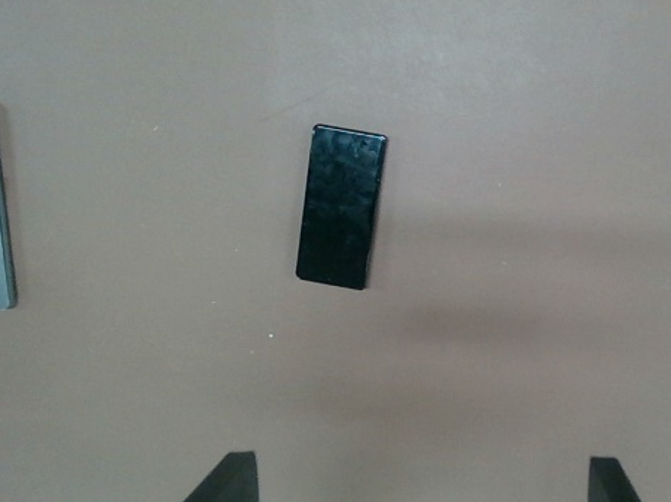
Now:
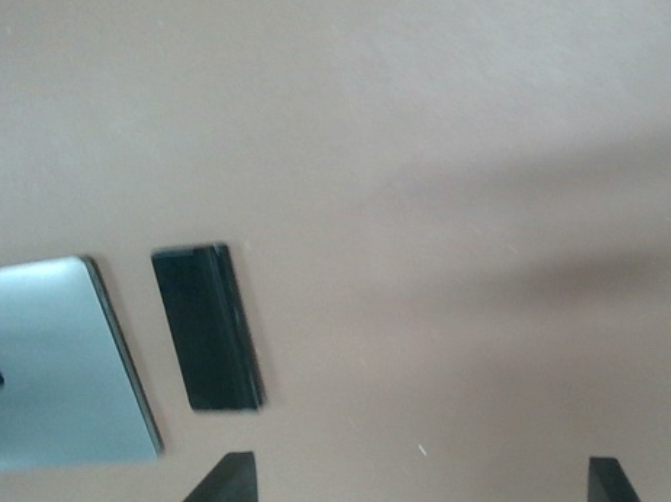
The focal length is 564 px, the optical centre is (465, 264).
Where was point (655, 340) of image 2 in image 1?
[473, 272]
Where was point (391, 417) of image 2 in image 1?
[251, 301]
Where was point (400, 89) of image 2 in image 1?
[320, 34]
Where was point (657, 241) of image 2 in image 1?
[487, 197]
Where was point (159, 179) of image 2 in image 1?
[87, 51]
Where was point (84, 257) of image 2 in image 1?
out of view
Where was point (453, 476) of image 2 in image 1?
[293, 362]
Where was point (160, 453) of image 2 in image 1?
[16, 304]
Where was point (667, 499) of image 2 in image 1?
[459, 403]
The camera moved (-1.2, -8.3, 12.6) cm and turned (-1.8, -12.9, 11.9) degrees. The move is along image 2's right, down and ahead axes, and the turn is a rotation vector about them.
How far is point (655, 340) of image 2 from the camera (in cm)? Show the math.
In image 1: (473, 272)
Lens distortion: small
Without the rotation = (473, 272) rotated by (1.8, 12.9, -11.9) degrees = (601, 239)
Shift in y = 239 − 340 = -101 px
Pixels from centre = 239 − 264 = -25 px
Depth = (focal length × move down − pixels from centre × move ahead) ÷ shift = (564 × (-8.3) − (-25) × 12.6) ÷ (-101) = (-4681.2 − (-315)) ÷ (-101) = -4366.2 ÷ (-101) = 43.2 cm
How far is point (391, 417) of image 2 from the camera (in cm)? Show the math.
In image 1: (251, 301)
Lens distortion: small
Without the rotation = (251, 301) rotated by (1.8, 12.9, -11.9) degrees = (396, 310)
Shift in y = 310 − 417 = -107 px
Pixels from centre = 310 − 264 = 46 px
Depth = (focal length × move down − pixels from centre × move ahead) ÷ shift = (564 × (-8.3) − 46 × 12.6) ÷ (-107) = (-4681.2 − 579.6) ÷ (-107) = -5260.8 ÷ (-107) = 49.2 cm
